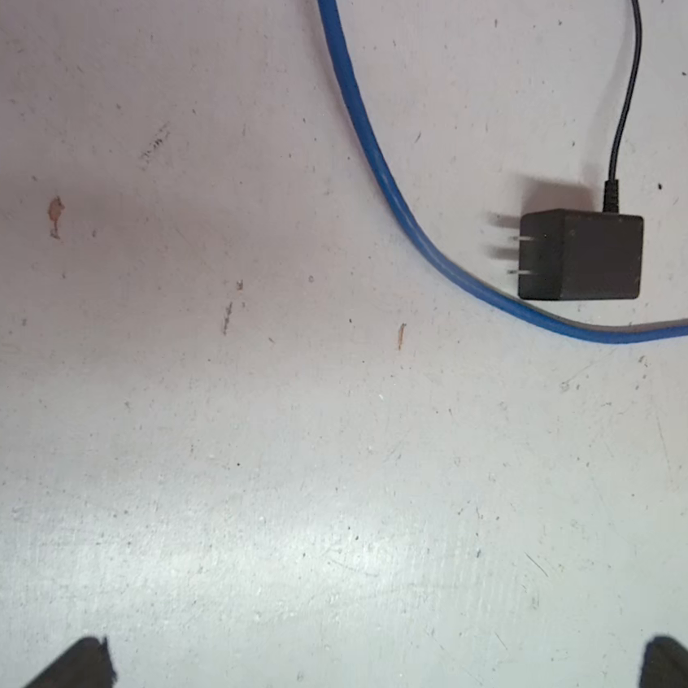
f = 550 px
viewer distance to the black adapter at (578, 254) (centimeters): 22
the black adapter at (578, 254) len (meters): 0.05
